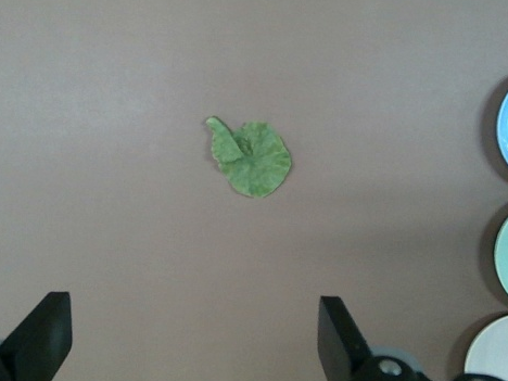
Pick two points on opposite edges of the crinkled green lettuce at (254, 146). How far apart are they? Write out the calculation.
Physical span ≈ 10.3 cm
Edge pixels: (219, 166), (277, 135)
Span in pixels = √((277 − 219)² + (166 − 135)²) = 66 px
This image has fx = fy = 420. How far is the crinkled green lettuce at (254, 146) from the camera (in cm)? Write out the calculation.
Depth = focal length × physical span ÷ span in pixels = 420 × 10.3 ÷ 66 = 65.5 cm
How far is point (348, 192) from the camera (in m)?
0.664
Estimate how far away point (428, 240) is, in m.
0.666
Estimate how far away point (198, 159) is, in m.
0.664
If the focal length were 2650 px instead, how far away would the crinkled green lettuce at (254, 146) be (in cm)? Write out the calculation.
Depth = focal length × physical span ÷ span in pixels = 2650 × 10.3 ÷ 66 = 413.6 cm
